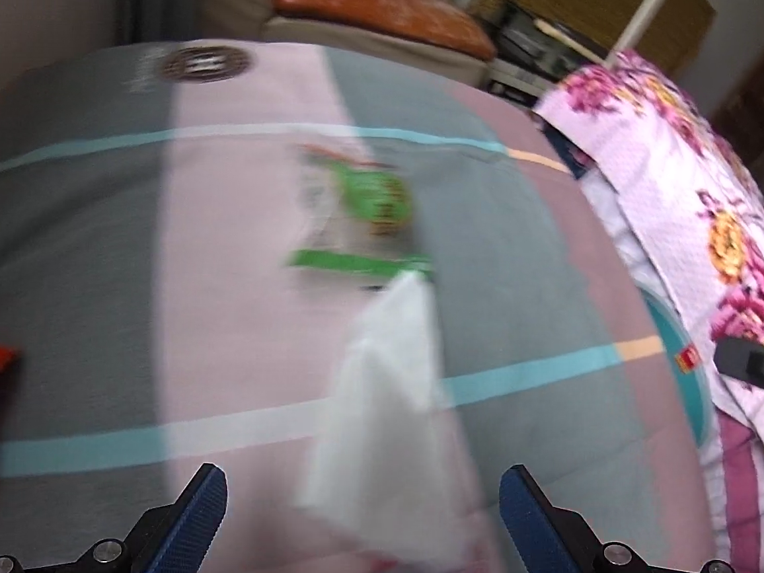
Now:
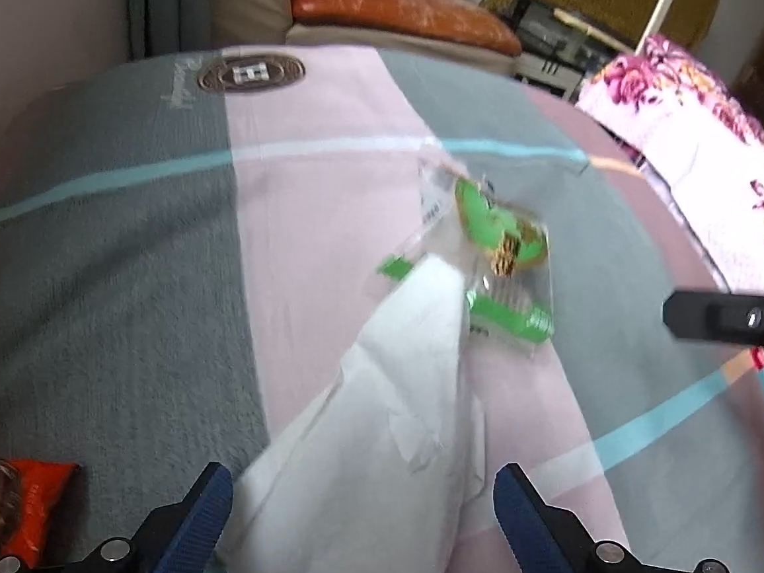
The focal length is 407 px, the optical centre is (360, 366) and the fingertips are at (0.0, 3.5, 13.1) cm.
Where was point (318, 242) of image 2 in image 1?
[224, 204]
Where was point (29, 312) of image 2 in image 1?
out of view
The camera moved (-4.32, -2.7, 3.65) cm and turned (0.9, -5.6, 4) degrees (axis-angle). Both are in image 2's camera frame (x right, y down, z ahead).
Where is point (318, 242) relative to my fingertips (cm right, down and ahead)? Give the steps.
Same point in image 1: (224, 204)
Lens distortion: too large to triangulate
Depth by eye ≈ 17.6 cm
Right of the camera ≈ -1.9 cm
Down from the camera ≈ -5.5 cm
From the fingertips = (right, down, depth) - fingertips = (-1.9, -5.5, 17.6) - (0.0, 3.5, 13.1) = (-1.9, -9.0, 4.5) cm
Between the fingers? no
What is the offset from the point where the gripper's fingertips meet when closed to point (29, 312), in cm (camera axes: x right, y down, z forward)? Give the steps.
Same point in image 1: out of view, so can't triangulate
Depth by eye ≈ 13.2 cm
Right of the camera ≈ -14.4 cm
Down from the camera ≈ -2.3 cm
From the fingertips = (right, down, depth) - fingertips = (-14.4, -2.3, 13.2) - (0.0, 3.5, 13.1) = (-14.4, -5.8, 0.1) cm
Between the fingers? no
